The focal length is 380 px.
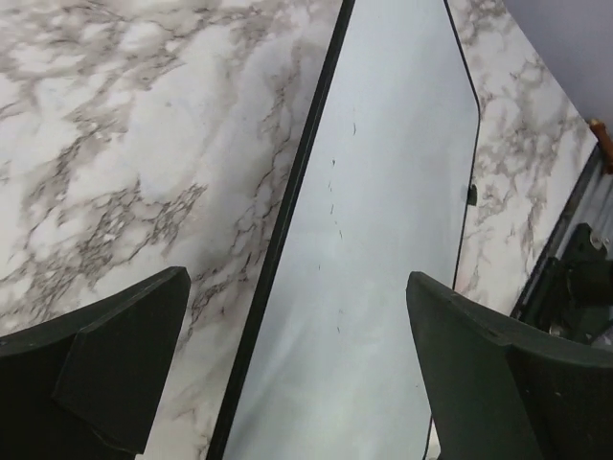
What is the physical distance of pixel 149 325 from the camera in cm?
11.5

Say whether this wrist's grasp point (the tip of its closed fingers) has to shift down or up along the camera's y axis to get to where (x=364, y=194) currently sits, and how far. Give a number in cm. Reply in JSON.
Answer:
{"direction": "up", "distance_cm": 4.5}

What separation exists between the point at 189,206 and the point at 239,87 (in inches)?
5.22

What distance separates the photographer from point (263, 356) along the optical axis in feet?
0.572

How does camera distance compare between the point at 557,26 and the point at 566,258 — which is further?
the point at 557,26

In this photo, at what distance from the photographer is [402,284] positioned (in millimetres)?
300

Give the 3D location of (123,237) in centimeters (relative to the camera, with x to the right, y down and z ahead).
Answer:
(-15.4, 0.2, 30.9)

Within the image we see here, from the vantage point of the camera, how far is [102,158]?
311 millimetres

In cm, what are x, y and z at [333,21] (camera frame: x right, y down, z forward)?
(2.9, -24.9, 43.6)

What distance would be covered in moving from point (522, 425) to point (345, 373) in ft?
0.578

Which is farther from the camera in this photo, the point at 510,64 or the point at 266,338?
the point at 510,64

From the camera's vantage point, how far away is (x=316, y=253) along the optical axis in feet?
0.661

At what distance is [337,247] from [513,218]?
0.402m

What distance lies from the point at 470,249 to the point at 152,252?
0.372 m

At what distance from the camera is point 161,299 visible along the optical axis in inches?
4.86

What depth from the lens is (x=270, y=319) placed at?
178 millimetres

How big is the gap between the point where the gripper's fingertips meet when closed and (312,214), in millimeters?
56

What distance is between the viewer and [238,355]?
16.8 cm

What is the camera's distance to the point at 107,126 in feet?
1.039

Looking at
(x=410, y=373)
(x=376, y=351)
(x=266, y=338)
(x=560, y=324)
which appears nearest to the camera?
(x=266, y=338)

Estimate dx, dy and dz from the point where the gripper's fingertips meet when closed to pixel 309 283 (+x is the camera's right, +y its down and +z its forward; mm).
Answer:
(7, 7, 50)

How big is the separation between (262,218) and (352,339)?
0.539 ft

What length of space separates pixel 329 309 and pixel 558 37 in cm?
64.9

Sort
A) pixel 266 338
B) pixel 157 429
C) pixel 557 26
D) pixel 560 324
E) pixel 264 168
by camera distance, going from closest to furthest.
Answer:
pixel 266 338 < pixel 157 429 < pixel 264 168 < pixel 560 324 < pixel 557 26

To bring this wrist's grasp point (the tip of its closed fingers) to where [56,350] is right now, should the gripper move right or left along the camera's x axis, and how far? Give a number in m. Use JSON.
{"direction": "left", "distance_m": 0.043}

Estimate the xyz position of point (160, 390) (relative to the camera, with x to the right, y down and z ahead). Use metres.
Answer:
(-0.050, 0.052, 0.124)

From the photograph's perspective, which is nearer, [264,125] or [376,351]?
[376,351]
